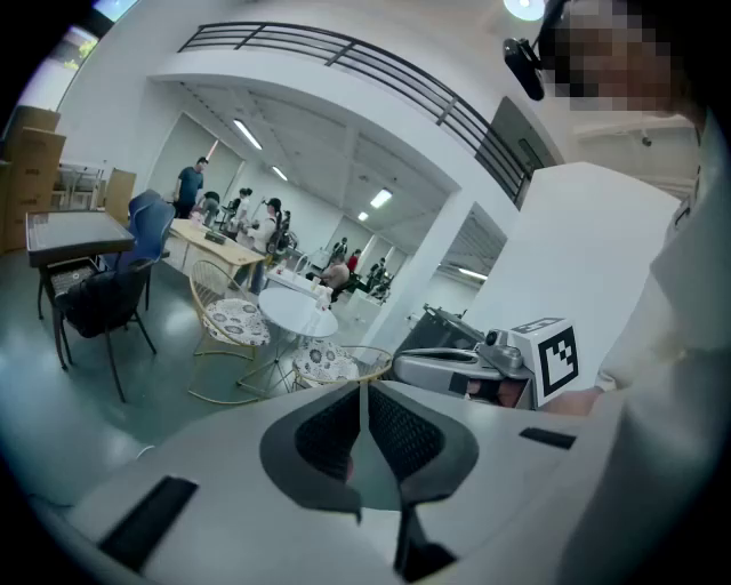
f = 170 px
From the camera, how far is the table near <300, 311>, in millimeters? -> 999 millimeters
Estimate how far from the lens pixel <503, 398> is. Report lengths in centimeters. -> 13.2 centimeters
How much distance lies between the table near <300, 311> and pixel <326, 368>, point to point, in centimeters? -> 37.5 centimeters
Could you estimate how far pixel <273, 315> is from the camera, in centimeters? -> 81.1 centimeters
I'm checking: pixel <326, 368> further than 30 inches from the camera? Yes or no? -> yes
